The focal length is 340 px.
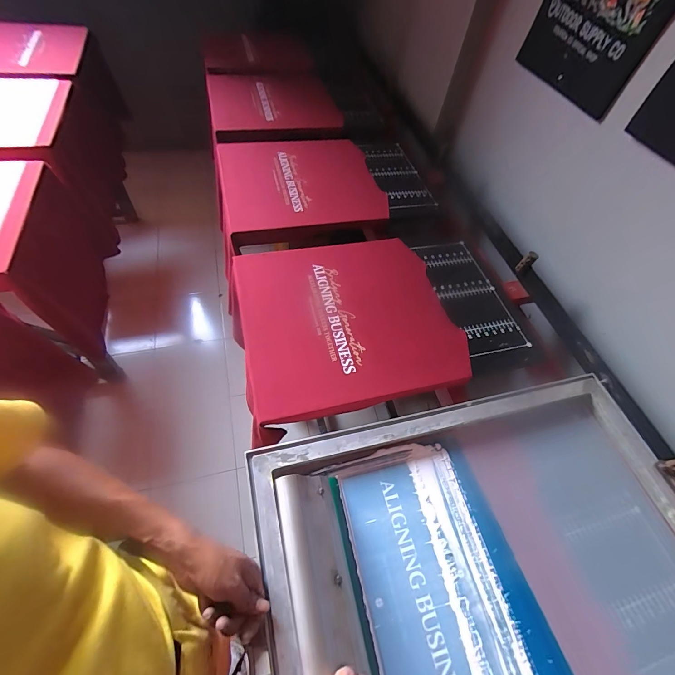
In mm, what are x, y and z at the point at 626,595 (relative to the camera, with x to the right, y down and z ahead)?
(408, 364, 478)

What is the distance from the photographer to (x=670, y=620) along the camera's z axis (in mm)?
466

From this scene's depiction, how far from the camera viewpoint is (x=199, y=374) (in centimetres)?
148.5

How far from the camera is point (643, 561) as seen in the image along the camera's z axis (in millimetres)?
501

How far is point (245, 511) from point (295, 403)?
2.455 ft

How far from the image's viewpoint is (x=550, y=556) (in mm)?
503

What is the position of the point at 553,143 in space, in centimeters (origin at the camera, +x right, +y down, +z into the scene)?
(49.9, -44.8, 78.3)

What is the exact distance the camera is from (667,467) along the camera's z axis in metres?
0.559

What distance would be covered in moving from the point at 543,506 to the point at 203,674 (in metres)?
0.506

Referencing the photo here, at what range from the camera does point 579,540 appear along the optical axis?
1.673ft

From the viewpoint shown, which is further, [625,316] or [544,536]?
[625,316]

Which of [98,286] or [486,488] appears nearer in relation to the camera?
[486,488]

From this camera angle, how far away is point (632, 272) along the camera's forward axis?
723 mm

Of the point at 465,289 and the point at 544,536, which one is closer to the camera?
the point at 544,536

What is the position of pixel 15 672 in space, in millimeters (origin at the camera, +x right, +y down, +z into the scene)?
(-183, 190, 192)

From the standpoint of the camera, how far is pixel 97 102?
3.476ft

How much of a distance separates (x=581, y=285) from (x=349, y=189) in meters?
0.625

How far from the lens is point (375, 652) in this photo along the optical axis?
0.413 m

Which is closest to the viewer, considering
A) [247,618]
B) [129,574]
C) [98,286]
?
[129,574]

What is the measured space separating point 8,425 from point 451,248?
84.2 cm

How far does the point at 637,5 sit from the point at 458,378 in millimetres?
712

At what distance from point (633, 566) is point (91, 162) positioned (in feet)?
6.044

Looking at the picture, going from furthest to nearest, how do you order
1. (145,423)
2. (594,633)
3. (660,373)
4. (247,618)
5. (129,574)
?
(145,423) → (660,373) → (594,633) → (247,618) → (129,574)
